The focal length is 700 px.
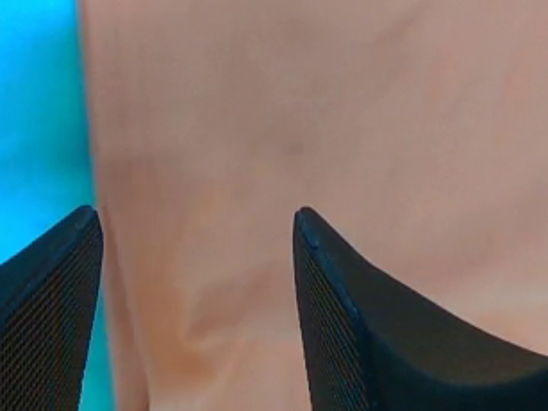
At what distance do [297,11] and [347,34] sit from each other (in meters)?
0.016

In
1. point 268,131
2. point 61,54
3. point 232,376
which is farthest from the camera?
point 232,376

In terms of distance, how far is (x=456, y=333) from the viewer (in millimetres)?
85

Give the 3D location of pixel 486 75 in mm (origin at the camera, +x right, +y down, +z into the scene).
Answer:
(62, -38, 205)

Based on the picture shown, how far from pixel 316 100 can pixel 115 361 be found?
9.7 cm

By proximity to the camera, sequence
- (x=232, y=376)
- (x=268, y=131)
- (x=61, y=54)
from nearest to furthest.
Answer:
(x=61, y=54)
(x=268, y=131)
(x=232, y=376)

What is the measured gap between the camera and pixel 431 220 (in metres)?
0.218

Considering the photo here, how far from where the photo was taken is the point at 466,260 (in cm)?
22.5

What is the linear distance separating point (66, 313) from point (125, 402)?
0.108 m

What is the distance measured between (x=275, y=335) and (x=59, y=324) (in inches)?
4.59

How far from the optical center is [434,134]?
20.8 centimetres

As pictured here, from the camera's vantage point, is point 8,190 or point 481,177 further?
point 481,177

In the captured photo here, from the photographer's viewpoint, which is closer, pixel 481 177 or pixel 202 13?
pixel 202 13

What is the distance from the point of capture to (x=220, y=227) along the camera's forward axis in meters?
0.205

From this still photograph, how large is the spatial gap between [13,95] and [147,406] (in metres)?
0.103

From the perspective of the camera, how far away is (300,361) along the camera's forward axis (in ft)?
0.741

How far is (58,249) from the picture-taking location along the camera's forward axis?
0.382ft

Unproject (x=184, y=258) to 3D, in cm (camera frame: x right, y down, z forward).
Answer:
(-2.6, 1.5, 20.5)

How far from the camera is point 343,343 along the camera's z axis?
0.295 ft

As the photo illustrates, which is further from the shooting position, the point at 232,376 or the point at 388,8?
the point at 232,376

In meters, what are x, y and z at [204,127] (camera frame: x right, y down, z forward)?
(-0.020, -0.022, 0.194)

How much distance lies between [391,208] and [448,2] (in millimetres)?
62

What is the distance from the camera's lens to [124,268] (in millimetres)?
201
